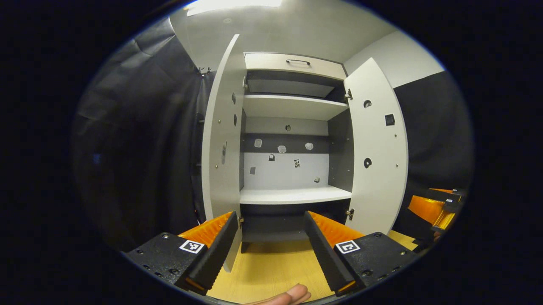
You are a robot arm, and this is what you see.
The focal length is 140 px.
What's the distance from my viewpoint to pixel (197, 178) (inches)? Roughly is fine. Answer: 33 inches
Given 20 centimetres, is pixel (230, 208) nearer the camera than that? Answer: No
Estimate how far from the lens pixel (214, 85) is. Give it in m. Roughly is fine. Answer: 0.21 metres
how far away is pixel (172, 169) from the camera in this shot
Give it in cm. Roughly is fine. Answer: 62 centimetres
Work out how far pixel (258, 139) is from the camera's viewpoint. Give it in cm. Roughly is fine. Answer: 73 centimetres
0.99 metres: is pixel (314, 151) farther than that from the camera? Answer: No
